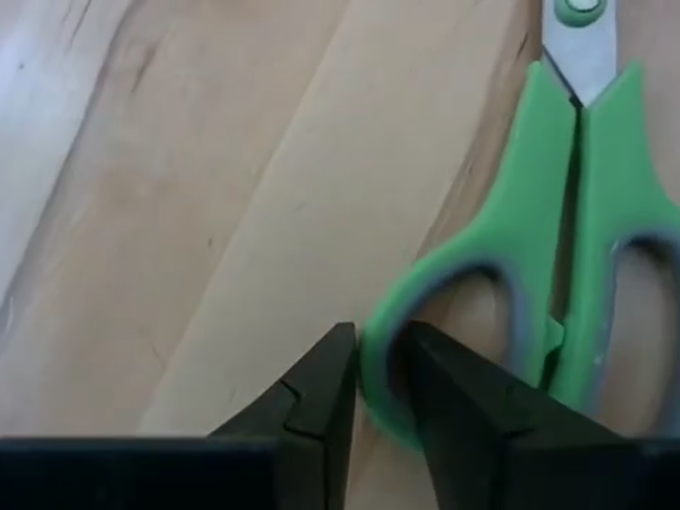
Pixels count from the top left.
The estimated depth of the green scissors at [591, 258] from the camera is 3.5 in.
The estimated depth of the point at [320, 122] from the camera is 4.0 in.
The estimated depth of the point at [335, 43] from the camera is 4.0 in.
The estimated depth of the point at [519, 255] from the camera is 3.5 in.
